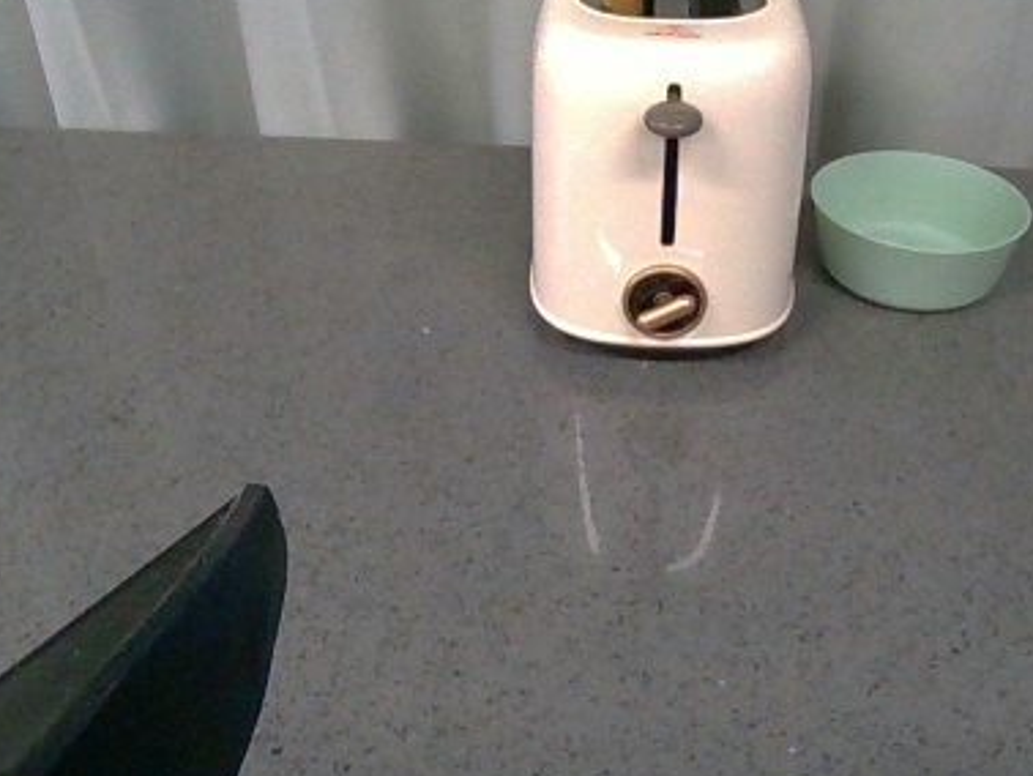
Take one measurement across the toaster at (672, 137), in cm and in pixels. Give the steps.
Actual span ≈ 12.2 cm
Opposite edges: (533, 136), (803, 139)
Span in pixels = sqrt((803 - 533)^2 + (139 - 136)^2) = 270 px
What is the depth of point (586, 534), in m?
0.443
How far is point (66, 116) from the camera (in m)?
0.774
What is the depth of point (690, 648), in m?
0.393
